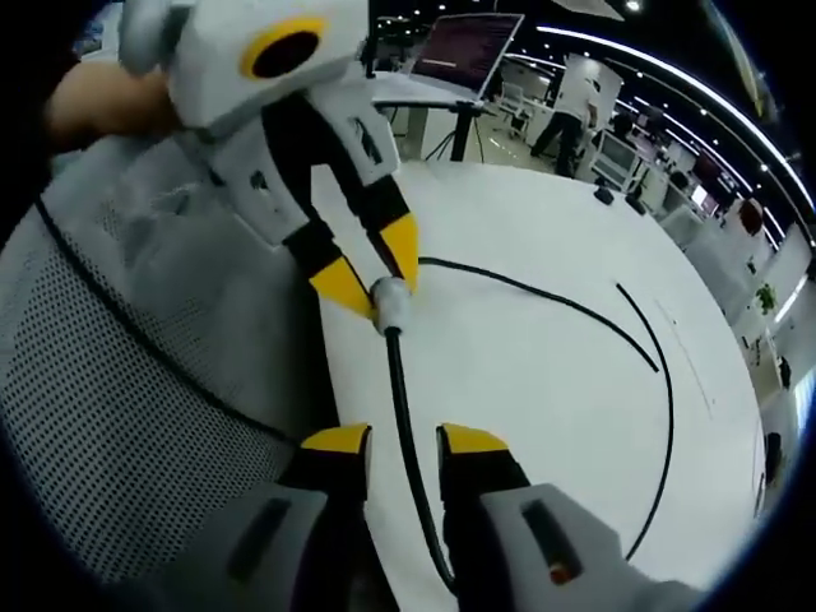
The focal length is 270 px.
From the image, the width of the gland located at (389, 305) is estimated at 1.8 cm.
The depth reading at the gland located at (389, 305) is 13.3 cm.
